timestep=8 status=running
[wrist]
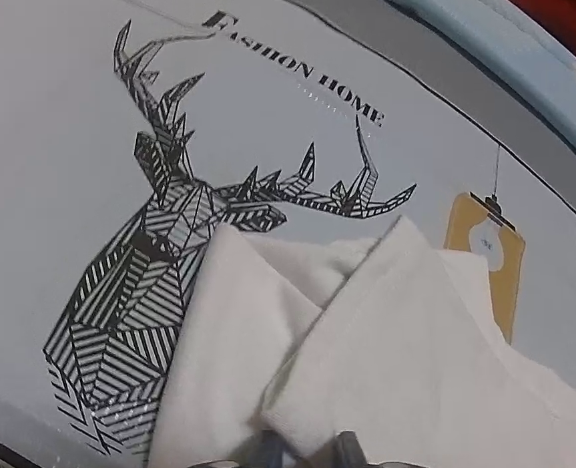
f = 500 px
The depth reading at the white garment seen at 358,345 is 18.9 cm.
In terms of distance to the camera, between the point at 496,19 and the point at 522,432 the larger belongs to the point at 496,19.
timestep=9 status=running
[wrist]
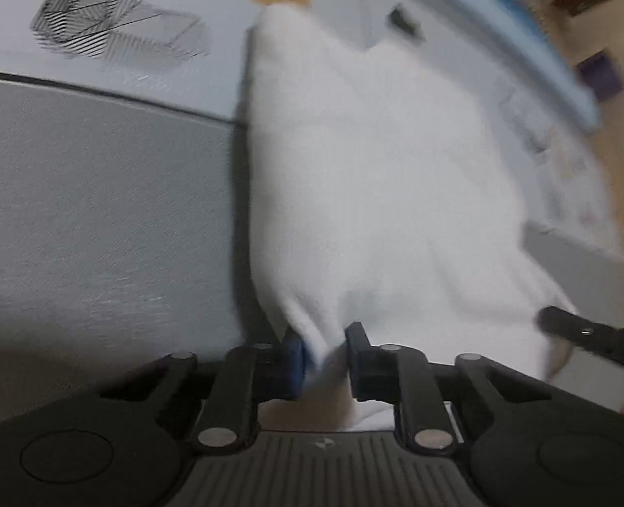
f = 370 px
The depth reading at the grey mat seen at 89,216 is 15.1 cm.
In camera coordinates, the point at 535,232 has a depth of 41.8 cm.
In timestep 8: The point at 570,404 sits 25.5 cm from the camera.
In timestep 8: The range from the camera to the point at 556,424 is 24.2 cm.
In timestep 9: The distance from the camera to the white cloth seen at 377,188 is 19.6 cm.
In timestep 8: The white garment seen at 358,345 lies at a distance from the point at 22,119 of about 18.4 cm.
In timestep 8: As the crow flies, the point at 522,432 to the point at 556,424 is 4.1 cm.
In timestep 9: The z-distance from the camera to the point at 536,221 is 43.0 cm.
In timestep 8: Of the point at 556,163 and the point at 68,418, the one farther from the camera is the point at 556,163.
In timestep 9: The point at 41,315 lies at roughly 12.9 cm from the camera.
